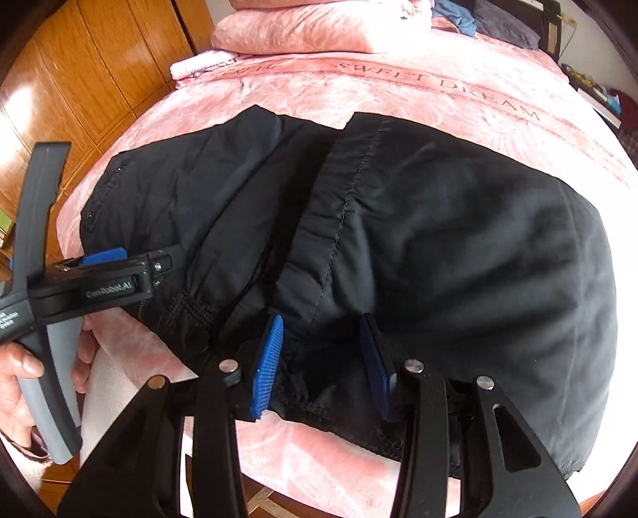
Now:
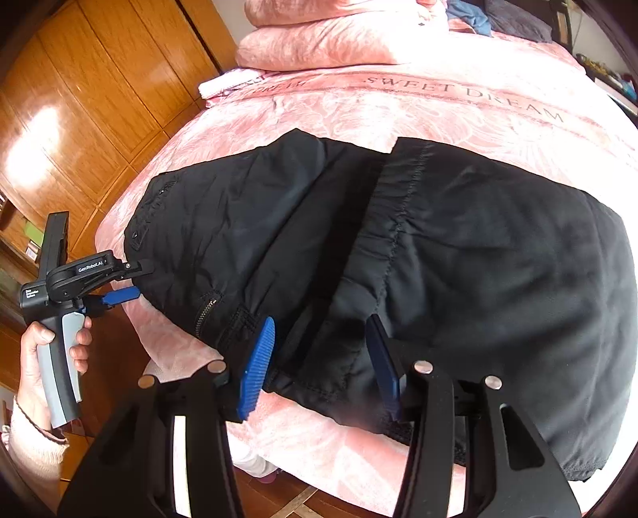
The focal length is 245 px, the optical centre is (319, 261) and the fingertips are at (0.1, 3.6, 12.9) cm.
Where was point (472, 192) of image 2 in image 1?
[432, 170]
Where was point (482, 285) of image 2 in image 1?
[438, 272]
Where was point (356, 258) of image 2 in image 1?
[300, 241]
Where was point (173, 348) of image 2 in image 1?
[118, 333]
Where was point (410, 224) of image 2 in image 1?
[359, 204]
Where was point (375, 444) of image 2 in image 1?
[325, 442]
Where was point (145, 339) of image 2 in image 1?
[94, 324]
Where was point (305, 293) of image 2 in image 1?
[250, 278]
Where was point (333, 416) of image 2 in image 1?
[278, 410]
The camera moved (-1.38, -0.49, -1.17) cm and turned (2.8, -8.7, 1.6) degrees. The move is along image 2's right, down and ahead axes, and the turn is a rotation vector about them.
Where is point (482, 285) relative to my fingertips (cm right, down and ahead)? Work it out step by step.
Match in image 1: (438, 272)
Lens distortion: too large to triangulate
Depth ≈ 11.1 cm
Right of the camera ≈ 8.8 cm
Down from the camera ≈ 1.3 cm
Offset = (right, down, depth) - fingertips = (8.8, 1.3, 11.1) - (0.1, 3.6, 12.9) = (8.7, -2.3, -1.8) cm
Is that point where the fingertips would close? no
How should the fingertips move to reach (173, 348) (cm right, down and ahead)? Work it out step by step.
Match in image 1: (118, 333)
Lens distortion: too large to triangulate
Depth ≈ 20.0 cm
Right of the camera ≈ -14.5 cm
Down from the camera ≈ 8.6 cm
Offset = (right, down, depth) - fingertips = (-14.5, 8.6, 20.0) - (0.1, 3.6, 12.9) = (-14.6, 5.0, 7.1) cm
Is that point where the fingertips would close? no
